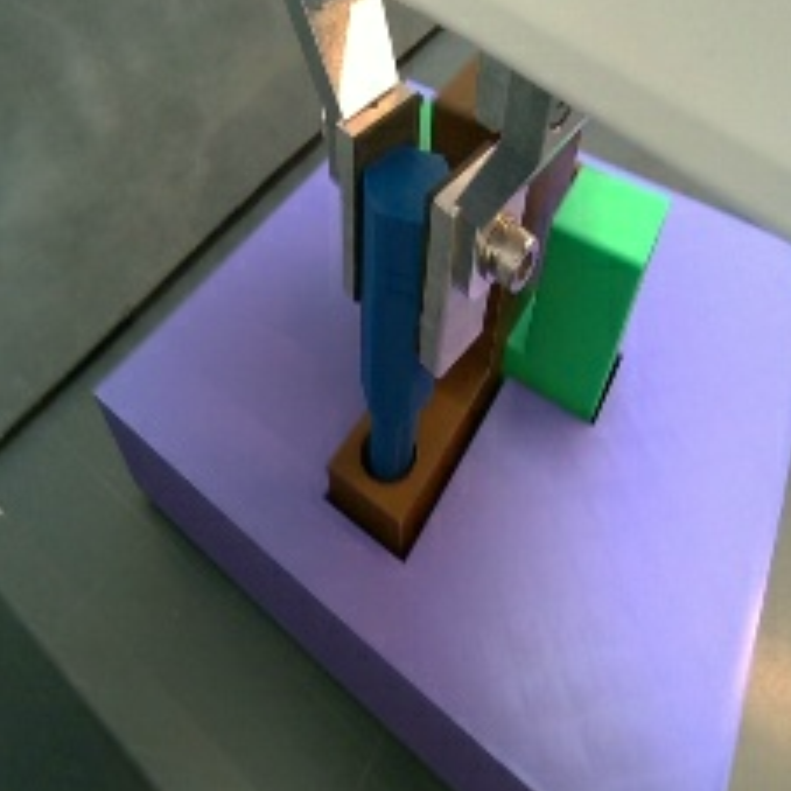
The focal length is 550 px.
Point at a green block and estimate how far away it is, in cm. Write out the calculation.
Location: (568, 334)
Edges: (543, 276), (631, 309)
Size in pixels = sqrt((631 - 543)**2 + (309 - 276)**2) = 94 px
Physical size ~ 2.9 cm
Depth = focal length * physical size / size in pixels = 550 * 2.9 / 94 = 17.0 cm
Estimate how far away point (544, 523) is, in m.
0.18
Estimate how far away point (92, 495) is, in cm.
25.8
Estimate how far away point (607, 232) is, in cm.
17.0
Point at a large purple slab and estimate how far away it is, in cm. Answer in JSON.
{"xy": [568, 642], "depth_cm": 16.3}
